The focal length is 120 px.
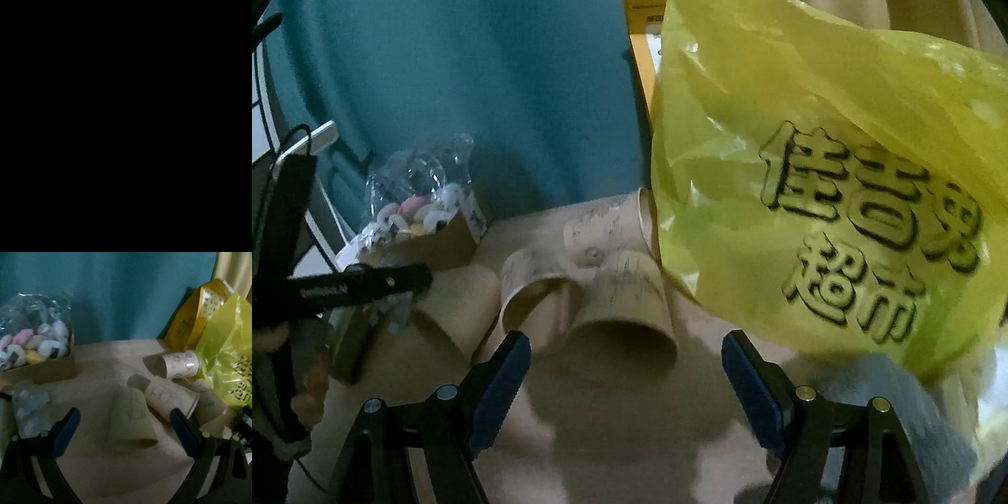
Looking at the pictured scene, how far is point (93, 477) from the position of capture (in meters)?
0.126

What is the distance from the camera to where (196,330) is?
0.245 m

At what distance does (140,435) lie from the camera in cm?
11.9

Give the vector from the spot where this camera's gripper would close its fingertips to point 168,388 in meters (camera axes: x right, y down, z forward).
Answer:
(0.069, -0.017, 0.047)

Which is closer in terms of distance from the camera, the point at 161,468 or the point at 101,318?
the point at 161,468

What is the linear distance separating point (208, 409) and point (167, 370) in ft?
0.361

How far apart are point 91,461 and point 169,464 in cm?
12.7

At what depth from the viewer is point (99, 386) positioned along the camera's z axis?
0.228 meters

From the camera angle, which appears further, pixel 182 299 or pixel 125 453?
pixel 182 299

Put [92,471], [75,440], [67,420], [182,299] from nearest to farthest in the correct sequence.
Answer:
[67,420], [92,471], [75,440], [182,299]

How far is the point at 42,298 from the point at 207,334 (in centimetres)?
35.4

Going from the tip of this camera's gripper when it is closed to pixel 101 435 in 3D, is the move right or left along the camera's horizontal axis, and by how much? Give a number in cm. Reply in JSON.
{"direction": "left", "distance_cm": 3.7}

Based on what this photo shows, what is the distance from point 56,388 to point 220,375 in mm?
365

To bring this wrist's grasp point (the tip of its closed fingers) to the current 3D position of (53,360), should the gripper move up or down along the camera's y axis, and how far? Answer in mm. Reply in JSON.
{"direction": "up", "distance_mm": 62}

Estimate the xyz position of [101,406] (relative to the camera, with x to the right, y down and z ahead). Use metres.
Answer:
(-0.044, 0.051, 0.203)

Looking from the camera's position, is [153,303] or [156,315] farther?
[156,315]

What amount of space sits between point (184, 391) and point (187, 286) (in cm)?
25.3

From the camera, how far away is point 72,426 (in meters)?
0.089

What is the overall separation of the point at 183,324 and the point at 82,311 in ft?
0.853

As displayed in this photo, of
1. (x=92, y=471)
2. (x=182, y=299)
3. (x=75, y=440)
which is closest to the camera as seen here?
(x=92, y=471)

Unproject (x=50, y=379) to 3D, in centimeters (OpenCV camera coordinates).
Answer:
(-14.8, 0.4, 19.8)

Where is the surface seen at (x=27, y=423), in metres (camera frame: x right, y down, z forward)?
(-0.171, 0.080, 0.141)

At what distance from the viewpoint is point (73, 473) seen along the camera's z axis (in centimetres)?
12.3

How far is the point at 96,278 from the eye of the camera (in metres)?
0.181

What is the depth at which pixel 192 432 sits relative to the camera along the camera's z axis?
2.75 inches

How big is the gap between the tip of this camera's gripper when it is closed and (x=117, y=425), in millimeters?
25

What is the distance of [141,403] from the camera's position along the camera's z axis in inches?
6.43
